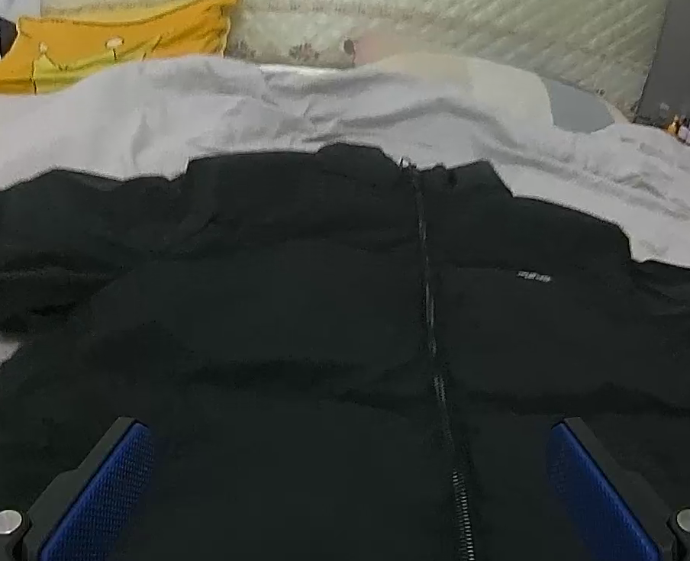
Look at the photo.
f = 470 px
Q: Depth estimate for the spot at 559,414, please.
A: 27.2 cm
Q: The spot at 105,20 is how far from the camera?
A: 92.8 cm
Q: depth of the spot at 67,411
A: 23.2 cm
Q: Estimate the camera's range to the spot at 406,27.
A: 104.9 cm
Q: What's the camera-distance offset of the spot at 210,46 beyond the spot at 467,483?
A: 70.2 cm
Q: How far from the spot at 468,405 is the spot at 105,20?
A: 117.8 cm
